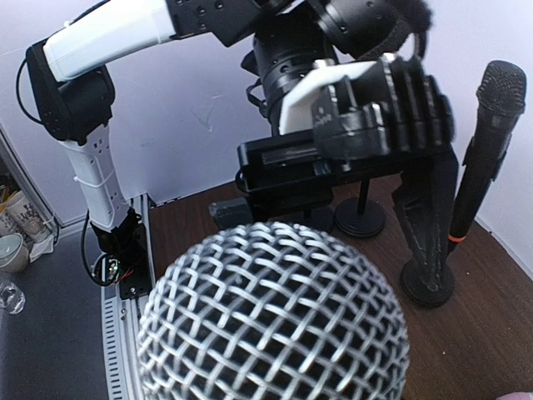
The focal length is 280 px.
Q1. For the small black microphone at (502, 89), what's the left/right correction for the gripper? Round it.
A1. 0.19 metres to the right, roughly.

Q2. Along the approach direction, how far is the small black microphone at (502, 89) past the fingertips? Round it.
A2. 0.13 metres or so.

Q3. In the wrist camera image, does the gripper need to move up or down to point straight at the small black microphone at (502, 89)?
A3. Up from the camera's view.

